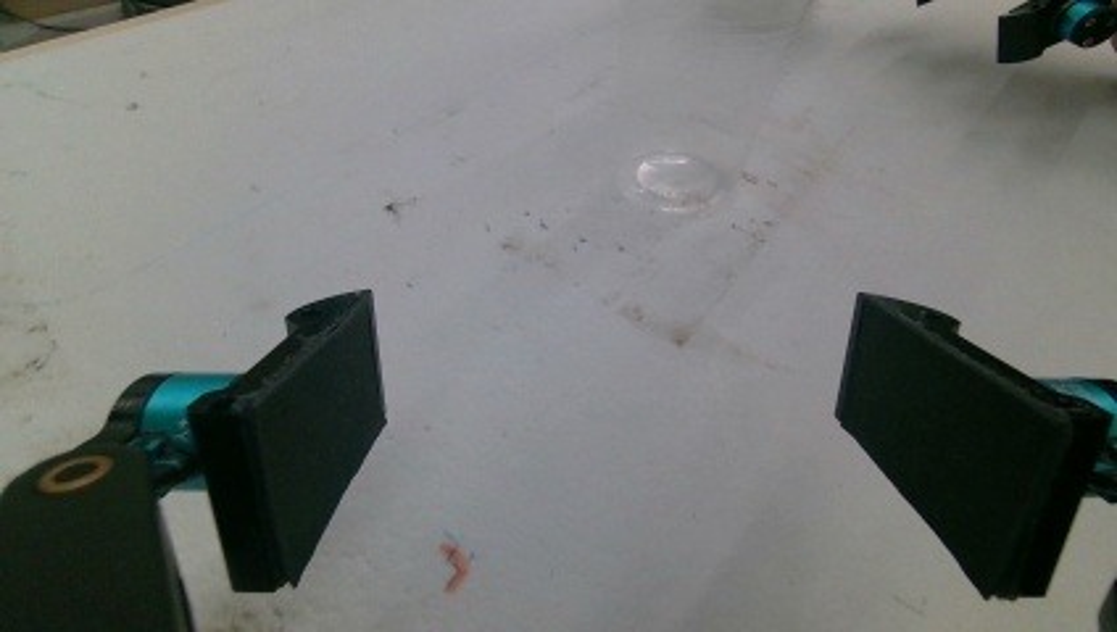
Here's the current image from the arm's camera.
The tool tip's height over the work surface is 4.8 centimeters.
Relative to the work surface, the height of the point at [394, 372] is 0.0 centimeters.
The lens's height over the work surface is 13.5 centimeters.
